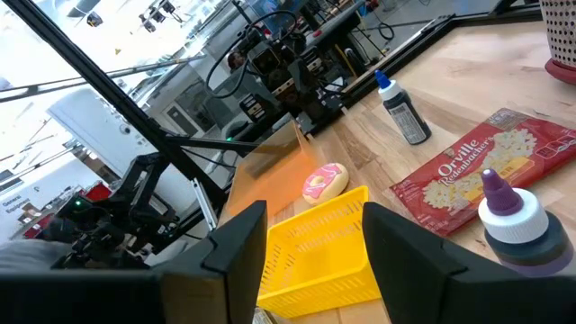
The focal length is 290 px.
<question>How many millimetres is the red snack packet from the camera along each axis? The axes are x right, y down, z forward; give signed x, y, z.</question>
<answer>226, -18, 282</answer>
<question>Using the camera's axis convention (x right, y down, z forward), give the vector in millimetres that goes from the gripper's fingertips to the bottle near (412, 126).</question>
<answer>163, -69, 298</answer>
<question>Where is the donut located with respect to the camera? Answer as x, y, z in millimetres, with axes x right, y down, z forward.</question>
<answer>61, 29, 457</answer>
